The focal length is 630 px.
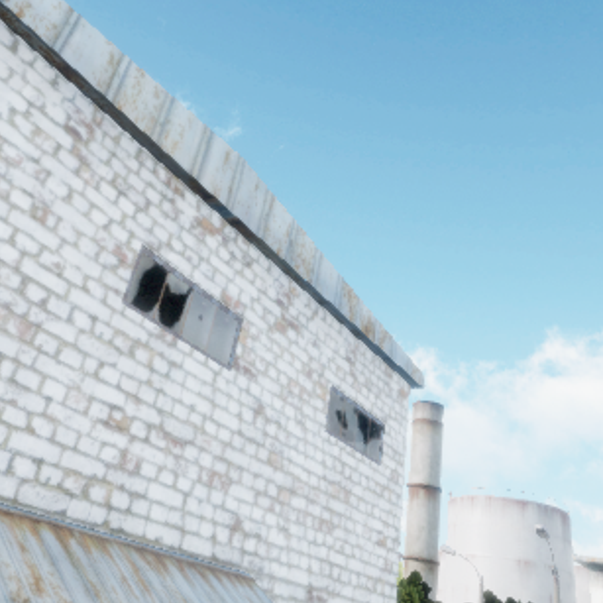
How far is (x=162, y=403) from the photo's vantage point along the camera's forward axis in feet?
34.5

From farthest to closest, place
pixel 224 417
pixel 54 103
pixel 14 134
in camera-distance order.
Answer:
1. pixel 224 417
2. pixel 54 103
3. pixel 14 134

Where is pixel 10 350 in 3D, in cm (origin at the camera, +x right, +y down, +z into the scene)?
(-372, 56, 831)

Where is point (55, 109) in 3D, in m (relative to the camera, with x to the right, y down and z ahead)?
(-3.66, -2.88, 9.01)

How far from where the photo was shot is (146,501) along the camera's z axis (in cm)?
1012

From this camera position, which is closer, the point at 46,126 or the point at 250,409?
the point at 46,126

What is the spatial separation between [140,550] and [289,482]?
415 cm

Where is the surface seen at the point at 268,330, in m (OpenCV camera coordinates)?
(-0.69, 0.50, 13.13)

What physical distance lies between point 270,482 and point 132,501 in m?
3.47

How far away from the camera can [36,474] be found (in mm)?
8573

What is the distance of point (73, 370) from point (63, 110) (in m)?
3.79

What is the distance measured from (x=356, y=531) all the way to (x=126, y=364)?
7.91 m

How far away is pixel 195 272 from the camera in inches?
448

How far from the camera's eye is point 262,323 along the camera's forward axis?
13.0 m

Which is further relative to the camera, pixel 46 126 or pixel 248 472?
pixel 248 472

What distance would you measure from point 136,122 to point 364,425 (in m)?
11.7

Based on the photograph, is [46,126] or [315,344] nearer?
[46,126]

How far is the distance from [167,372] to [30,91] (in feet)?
16.0

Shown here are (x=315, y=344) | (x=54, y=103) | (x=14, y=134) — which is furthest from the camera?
(x=315, y=344)

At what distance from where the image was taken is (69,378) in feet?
29.7

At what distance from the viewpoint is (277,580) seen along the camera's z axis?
12.7m

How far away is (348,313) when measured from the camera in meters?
15.5

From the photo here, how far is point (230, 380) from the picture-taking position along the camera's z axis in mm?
12000
